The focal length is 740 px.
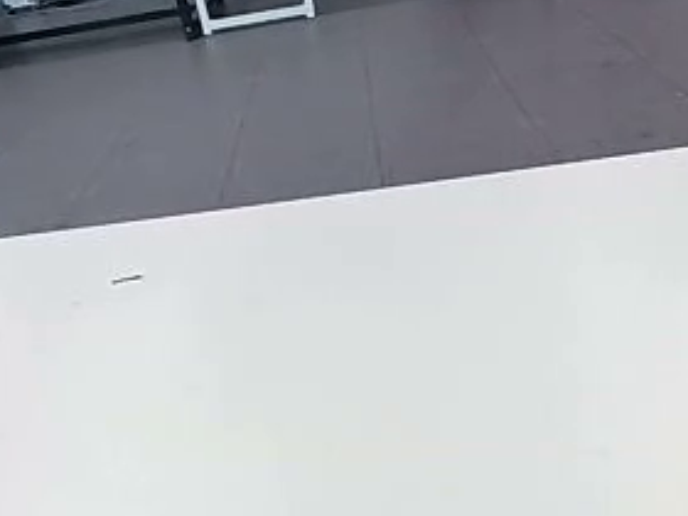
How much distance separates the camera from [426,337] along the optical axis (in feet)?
1.16

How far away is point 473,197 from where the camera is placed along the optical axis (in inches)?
18.08

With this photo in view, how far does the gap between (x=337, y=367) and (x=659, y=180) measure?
22.5 centimetres

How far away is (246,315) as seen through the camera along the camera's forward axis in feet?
1.29

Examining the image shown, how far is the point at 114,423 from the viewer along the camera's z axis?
1.096 feet

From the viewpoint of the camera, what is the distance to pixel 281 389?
0.34 metres

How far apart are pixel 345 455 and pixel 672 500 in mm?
116

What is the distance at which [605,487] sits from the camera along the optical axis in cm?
26.4

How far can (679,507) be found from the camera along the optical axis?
0.831 ft

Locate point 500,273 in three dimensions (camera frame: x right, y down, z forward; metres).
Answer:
(0.080, 0.008, 0.390)

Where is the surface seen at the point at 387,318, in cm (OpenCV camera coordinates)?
(2.1, 3.0, 37.2)

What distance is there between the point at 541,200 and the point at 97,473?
0.29 m

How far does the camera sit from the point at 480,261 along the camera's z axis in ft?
1.32

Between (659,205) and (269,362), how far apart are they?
9.07 inches

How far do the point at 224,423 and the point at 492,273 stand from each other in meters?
0.16

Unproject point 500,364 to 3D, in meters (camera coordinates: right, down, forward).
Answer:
(0.068, 0.047, 0.329)

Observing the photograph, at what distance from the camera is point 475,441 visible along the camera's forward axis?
29.3 cm
